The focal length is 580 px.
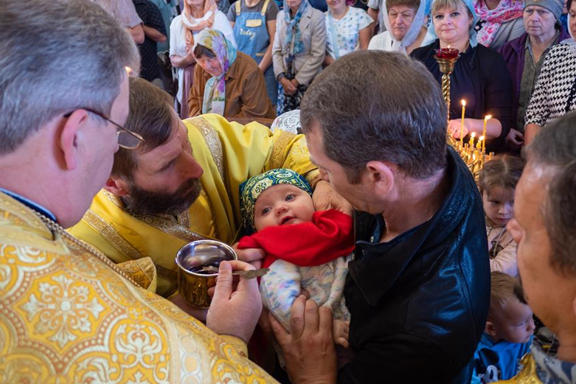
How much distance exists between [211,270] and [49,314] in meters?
0.79

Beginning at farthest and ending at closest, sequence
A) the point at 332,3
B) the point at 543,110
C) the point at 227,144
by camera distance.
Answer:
the point at 332,3
the point at 543,110
the point at 227,144

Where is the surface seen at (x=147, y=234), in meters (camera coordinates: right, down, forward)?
(-0.51, 0.16, 2.11)

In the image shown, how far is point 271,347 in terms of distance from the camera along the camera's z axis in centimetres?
212

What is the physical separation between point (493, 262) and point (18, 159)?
7.63ft

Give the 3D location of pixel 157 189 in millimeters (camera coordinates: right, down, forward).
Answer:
(-461, -8, 2050)

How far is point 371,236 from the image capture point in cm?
187

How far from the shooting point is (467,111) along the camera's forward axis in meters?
4.39

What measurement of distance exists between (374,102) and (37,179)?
2.57 feet

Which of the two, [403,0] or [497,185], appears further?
[403,0]

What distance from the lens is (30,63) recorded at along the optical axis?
1088mm

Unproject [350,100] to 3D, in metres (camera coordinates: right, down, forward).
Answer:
(0.15, -0.22, 1.43)

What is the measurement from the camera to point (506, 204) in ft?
9.86

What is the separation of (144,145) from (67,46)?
85 centimetres

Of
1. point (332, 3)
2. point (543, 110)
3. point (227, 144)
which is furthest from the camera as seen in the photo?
point (332, 3)

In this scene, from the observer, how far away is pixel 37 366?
1077 mm

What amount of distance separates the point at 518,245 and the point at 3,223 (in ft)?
3.12

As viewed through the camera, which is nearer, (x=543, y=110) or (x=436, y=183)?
(x=436, y=183)

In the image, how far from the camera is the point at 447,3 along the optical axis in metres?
4.47

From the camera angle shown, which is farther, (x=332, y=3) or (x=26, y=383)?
(x=332, y=3)

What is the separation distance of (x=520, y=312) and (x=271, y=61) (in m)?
5.22

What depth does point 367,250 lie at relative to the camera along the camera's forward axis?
1.60 meters

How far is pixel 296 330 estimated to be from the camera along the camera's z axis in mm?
1799
